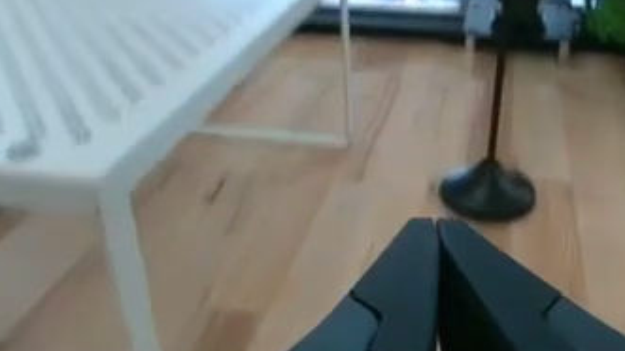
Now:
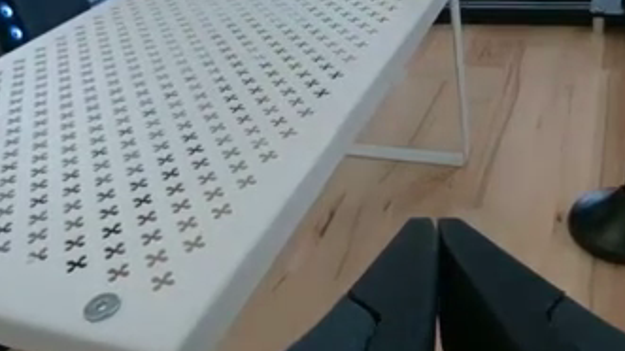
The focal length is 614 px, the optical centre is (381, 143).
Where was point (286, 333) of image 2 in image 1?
[173, 280]
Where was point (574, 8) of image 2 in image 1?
[449, 28]
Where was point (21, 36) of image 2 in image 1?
out of view
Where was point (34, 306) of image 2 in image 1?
out of view
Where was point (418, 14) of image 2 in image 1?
out of view
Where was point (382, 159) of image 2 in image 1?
[270, 141]
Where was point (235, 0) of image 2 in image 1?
out of view
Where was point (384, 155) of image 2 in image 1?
[272, 138]
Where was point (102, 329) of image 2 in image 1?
[26, 162]
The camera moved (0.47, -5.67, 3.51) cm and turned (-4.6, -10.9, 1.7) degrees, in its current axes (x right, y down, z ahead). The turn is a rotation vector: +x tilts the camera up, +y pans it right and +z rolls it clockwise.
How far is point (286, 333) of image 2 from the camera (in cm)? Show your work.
Same point in image 1: (173, 280)
Lens distortion: small
Corrected for the turn = (173, 280) rotated by (4.6, 10.9, -1.7) degrees = (302, 228)
Disparity in y = 228 − 333 = -105 px
Pixels from centre = 228 − 143 = 85 px
Depth = (focal length × move down − pixels from centre × move ahead) / disparity = (614 × (-5.67) − 85 × 3.51) / (-105) = (-3481.38 − 298.35) / (-105) = -3779.73 / (-105) = 36.0 cm
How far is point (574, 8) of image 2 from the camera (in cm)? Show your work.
Same point in image 1: (449, 28)
Lens distortion: small
Corrected for the turn = (449, 28) rotated by (4.6, 10.9, -1.7) degrees = (569, -34)
Disparity in y = -34 − 8 = -42 px
Pixels from centre = -34 − 143 = -177 px
Depth = (focal length × move down − pixels from centre × move ahead) / disparity = (614 × (-5.67) − (-177) × 3.51) / (-42) = (-3481.38 − (-621.27)) / (-42) = -2860.11 / (-42) = 68.1 cm
